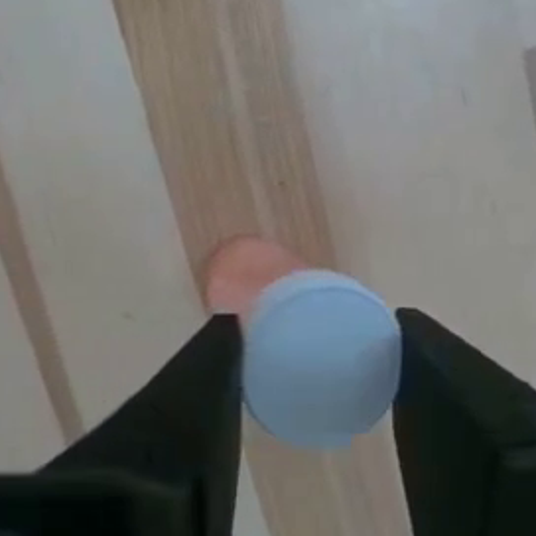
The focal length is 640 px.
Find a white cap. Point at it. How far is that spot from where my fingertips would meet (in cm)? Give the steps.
Where the fingertips would meet: at (291, 332), depth ≈ 10.9 cm
White cap: at (322, 328), depth ≈ 9.1 cm
Forward = object depth - fingertip depth = 9.1 - 10.9 = -1.8 cm
Right of the fingertips ≈ 0.3 cm
Down from the fingertips ≈ -0.4 cm
Distance = sqrt(forward^2 + right^2 + down^2) = sqrt((-1.8)^2 + 0.3^2 + (-0.4)^2) = 1.9 cm
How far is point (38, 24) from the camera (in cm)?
14.7
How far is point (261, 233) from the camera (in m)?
0.156
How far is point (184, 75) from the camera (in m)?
0.150
